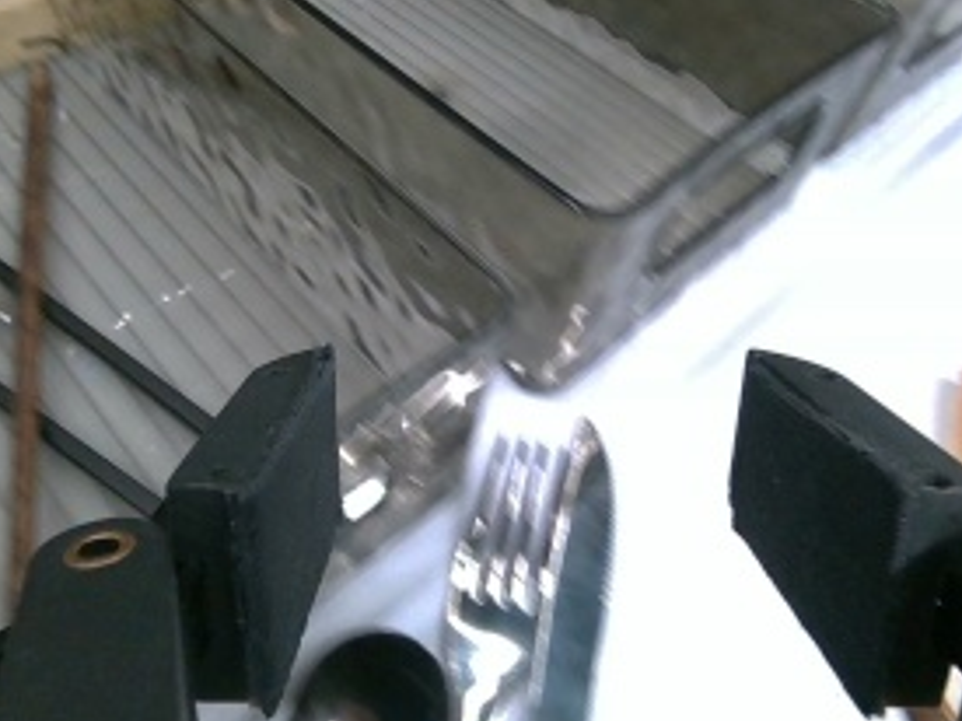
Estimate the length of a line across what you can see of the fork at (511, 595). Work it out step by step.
True span ≈ 2.6 cm
Opposite edges: (451, 581), (550, 605)
Apparent span = √((550 - 451)² + (605 - 581)²) = 102 px
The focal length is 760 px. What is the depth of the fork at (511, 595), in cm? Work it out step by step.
Depth = focal length × true span / apparent span = 760 × 2.6 / 102 = 19.4 cm
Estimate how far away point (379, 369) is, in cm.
22.6
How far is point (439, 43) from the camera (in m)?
0.332
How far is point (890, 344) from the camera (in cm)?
26.1
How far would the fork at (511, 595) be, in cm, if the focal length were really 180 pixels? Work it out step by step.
Depth = focal length × true span / apparent span = 180 × 2.6 / 102 = 4.6 cm
